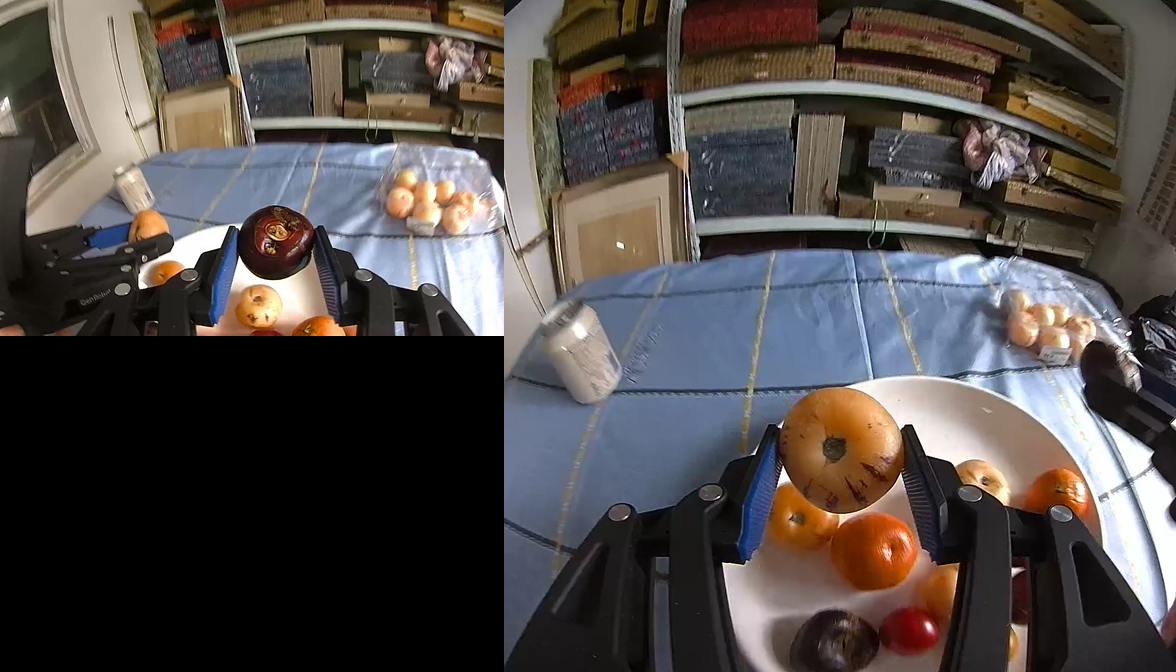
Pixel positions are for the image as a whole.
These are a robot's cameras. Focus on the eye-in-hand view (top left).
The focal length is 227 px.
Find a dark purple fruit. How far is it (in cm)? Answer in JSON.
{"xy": [275, 241], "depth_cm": 10.8}
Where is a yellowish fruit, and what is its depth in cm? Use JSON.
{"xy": [259, 305], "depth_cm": 17.7}
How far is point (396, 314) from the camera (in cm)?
6.2
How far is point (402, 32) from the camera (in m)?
0.87
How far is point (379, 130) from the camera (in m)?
1.12
